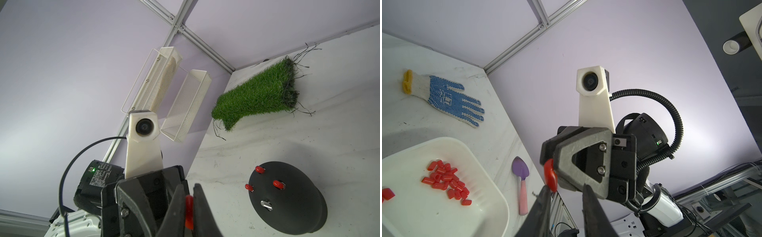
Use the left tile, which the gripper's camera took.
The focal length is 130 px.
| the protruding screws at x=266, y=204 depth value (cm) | 23.5 |
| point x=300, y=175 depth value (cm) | 24.2 |
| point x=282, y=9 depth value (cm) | 40.0 |
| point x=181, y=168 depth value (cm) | 19.8 |
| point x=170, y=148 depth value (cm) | 74.1 |
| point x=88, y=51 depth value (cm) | 57.6 |
